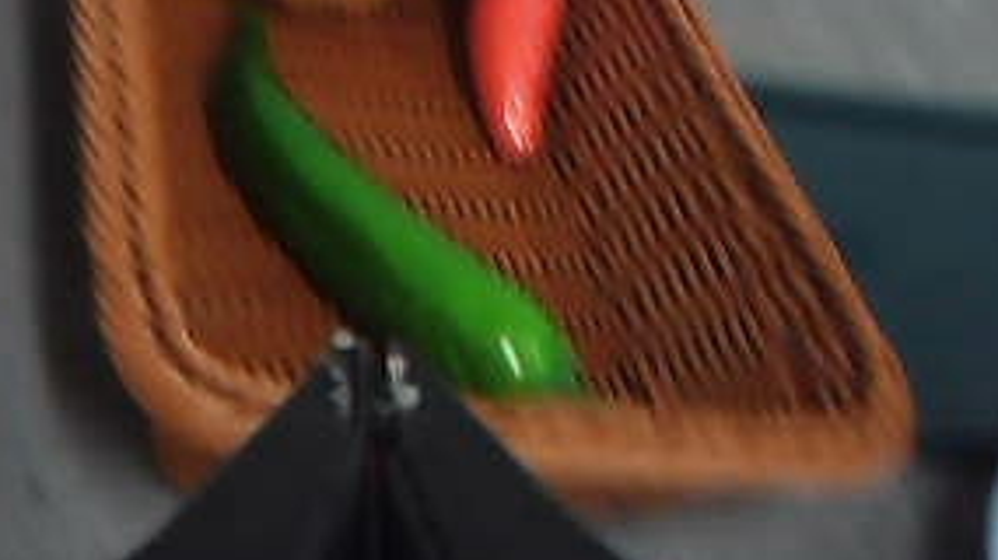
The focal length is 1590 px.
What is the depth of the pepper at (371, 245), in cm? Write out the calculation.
True span ~ 3.2 cm
Edges: (323, 293), (411, 208)
Apparent span = sqrt((411 - 323)**2 + (293 - 208)**2) = 122 px
Depth = focal length * true span / apparent span = 1590 * 3.2 / 122 = 41.7 cm
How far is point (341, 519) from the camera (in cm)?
10.7
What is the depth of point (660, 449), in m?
0.337
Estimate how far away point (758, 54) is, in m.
0.598
